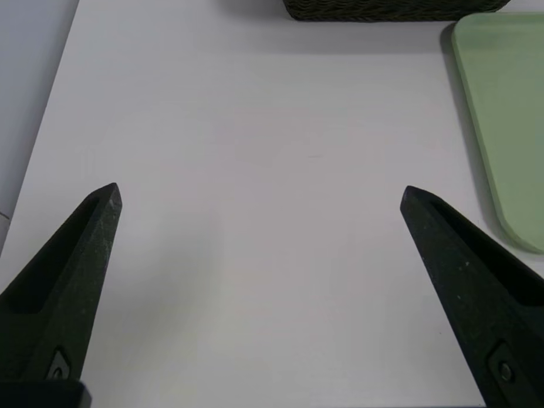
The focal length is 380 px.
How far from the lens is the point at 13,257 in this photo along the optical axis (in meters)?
0.304

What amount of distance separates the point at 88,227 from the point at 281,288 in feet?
0.743

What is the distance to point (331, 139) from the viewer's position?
36.6 cm

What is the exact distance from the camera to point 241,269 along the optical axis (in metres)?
0.309

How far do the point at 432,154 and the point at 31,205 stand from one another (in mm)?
372

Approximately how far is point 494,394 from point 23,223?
356 millimetres

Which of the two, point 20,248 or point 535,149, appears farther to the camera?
point 535,149

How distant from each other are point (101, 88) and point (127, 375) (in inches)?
11.16

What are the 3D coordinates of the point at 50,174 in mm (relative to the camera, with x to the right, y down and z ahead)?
(-211, -28, 339)

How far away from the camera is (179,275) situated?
1.000ft

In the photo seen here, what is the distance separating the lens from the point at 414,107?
386mm

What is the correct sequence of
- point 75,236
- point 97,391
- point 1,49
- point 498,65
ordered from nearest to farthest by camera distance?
point 75,236
point 97,391
point 1,49
point 498,65

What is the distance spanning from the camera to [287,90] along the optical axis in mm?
390

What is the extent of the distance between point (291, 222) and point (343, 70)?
0.181 meters

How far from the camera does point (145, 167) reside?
0.346 m

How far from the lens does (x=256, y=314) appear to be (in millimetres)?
295

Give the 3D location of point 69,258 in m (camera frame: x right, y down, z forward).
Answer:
(-0.047, 0.013, 0.083)

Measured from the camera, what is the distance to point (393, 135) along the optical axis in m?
0.371

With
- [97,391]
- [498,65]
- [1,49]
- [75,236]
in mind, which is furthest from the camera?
[498,65]

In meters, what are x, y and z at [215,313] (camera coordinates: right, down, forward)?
(-0.045, 0.086, 0.293)

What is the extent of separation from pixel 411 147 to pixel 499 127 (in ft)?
0.283

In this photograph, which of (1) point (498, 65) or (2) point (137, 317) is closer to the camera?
(2) point (137, 317)

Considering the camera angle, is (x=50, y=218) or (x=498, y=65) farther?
(x=498, y=65)
